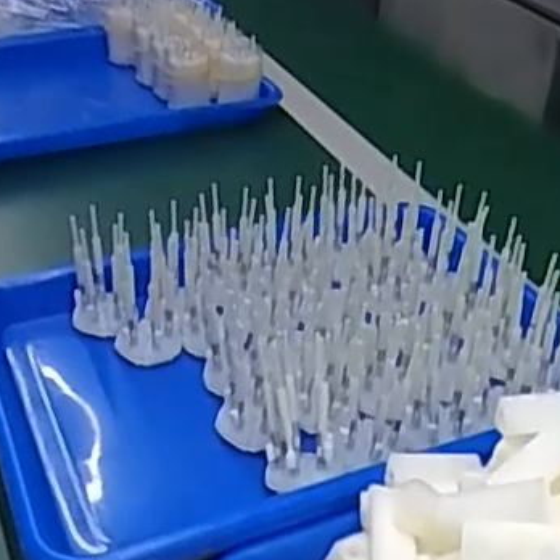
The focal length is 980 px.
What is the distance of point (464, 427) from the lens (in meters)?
0.508

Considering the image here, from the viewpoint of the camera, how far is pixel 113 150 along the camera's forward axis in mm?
830

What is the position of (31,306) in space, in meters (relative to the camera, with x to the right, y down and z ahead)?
(-0.155, 0.016, 0.607)

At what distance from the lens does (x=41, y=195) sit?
2.561 ft

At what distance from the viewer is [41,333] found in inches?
23.78

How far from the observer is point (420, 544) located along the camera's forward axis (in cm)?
41.6

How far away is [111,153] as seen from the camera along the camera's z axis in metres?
0.825

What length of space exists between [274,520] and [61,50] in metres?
0.724

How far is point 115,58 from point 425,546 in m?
0.729

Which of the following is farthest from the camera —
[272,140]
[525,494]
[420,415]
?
[272,140]

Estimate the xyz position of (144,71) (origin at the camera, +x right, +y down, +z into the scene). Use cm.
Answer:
(-13.5, -20.6, 96.0)

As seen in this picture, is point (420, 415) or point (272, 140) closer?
point (420, 415)

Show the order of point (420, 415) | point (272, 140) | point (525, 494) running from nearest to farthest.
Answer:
point (525, 494) → point (420, 415) → point (272, 140)

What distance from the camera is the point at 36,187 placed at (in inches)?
30.83

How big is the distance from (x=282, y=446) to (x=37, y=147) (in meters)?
0.446

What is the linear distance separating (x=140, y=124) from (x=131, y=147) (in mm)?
44

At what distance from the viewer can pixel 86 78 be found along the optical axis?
0.996 meters

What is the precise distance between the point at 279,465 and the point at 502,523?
13.2 cm

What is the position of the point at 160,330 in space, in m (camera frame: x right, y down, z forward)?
(-0.071, 0.030, 0.582)

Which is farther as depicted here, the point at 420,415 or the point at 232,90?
the point at 232,90

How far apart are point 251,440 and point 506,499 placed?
0.160 meters

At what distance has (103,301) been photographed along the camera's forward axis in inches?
23.38
